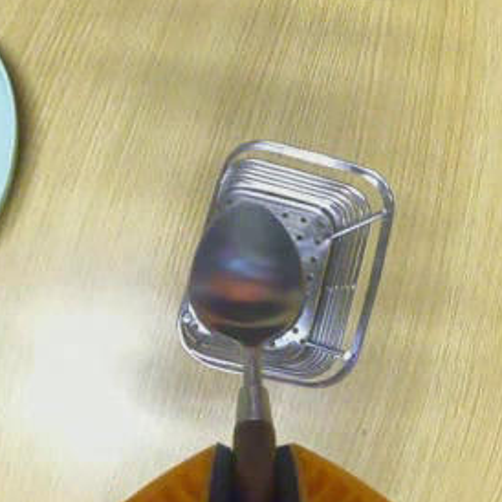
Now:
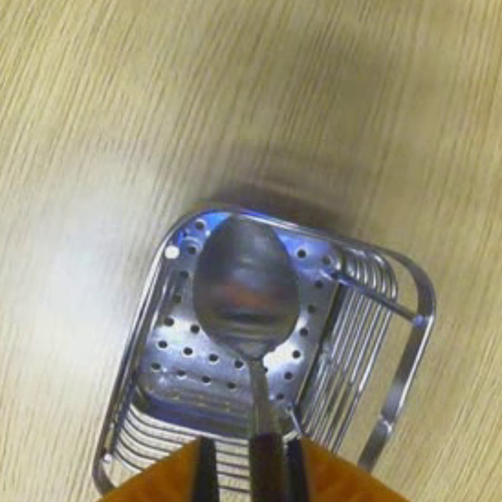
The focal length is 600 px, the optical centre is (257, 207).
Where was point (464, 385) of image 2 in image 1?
[435, 330]
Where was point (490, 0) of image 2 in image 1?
[426, 47]
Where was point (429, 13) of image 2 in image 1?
[382, 58]
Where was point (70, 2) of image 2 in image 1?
[126, 54]
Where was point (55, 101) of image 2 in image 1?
[118, 123]
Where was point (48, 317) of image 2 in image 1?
[111, 282]
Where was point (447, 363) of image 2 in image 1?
[419, 312]
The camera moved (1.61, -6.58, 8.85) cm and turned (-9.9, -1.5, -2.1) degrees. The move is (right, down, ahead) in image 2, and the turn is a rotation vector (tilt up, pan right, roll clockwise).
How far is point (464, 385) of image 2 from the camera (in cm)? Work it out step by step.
Same point in image 1: (435, 330)
Lens distortion: too large to triangulate
Estimated depth ~ 25.5 cm
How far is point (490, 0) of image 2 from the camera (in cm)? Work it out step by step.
Same point in image 1: (426, 47)
Lens distortion: too large to triangulate
Estimated depth ~ 25.3 cm
